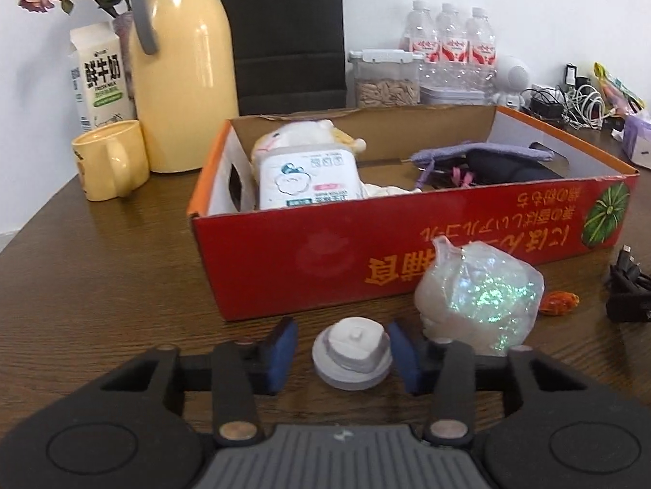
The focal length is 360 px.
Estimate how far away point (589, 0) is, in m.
0.589
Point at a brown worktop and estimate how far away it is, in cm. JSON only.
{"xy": [106, 262], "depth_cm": 25.6}
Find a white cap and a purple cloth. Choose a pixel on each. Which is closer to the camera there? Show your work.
White cap: pixel (353, 354), depth ≈ 15.3 cm
Purple cloth: pixel (460, 151), depth ≈ 31.4 cm
Comparison: 15.3 < 31.4
Closer to the camera: white cap
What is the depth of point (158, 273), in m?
0.243
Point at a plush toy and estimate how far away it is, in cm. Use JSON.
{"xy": [298, 137], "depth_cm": 25.3}
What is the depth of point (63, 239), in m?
0.289
